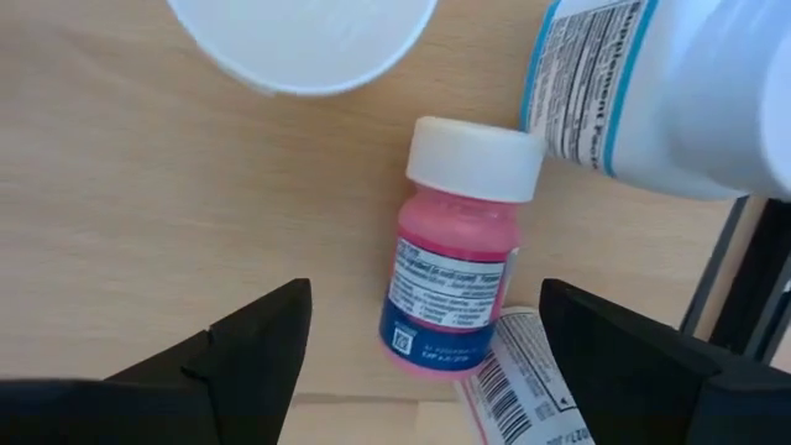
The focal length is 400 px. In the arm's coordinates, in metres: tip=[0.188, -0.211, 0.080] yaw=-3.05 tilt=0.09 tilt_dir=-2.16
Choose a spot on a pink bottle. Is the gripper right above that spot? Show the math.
Pink bottle: pixel (456, 275)
Spot straight below the gripper: (427, 280)
Gap right in the picture ≈ 0.008 m
Gap up in the picture ≈ 0.002 m
Picture right, in the arm's axes = (cos(yaw), sin(yaw)) = (cos(-3.05), sin(-3.05)) = (-0.996, -0.091)
Picture up, in the arm's axes = (-sin(yaw), cos(yaw)) = (0.091, -0.996)
Move = gap right × picture right + gap up × picture up = 0.008 × (-0.996, -0.091) + 0.002 × (0.091, -0.996) = (-0.008, -0.003) m
Target = tip + move = (0.188, -0.211) + (-0.008, -0.003) = (0.180, -0.214) m
Length of the move = √((-0.008)² + (-0.003)²) = 0.009 m
Lined up (within 0.02 m)? 0.009 < 0.02, so yes
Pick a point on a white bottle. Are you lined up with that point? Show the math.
White bottle: pixel (654, 85)
Spot straight below the gripper: (427, 280)
Gap right in the picture ≈ 0.042 m
Gap up in the picture ≈ 0.052 m
Picture right, in the arm's axes = (cos(yaw), sin(yaw)) = (cos(-3.05), sin(-3.05)) = (-0.996, -0.091)
Picture up, in the arm's axes = (-sin(yaw), cos(yaw)) = (0.091, -0.996)
Move = gap right × picture right + gap up × picture up = 0.042 × (-0.996, -0.091) + 0.052 × (0.091, -0.996) = (-0.037, -0.056) m
Target = tip + move = (0.188, -0.211) + (-0.037, -0.056) = (0.151, -0.267) m
Length of the move = √((-0.037)² + (-0.056)²) = 0.067 m
Lined up (within 0.02 m)? 0.067 ≥ 0.02, so no
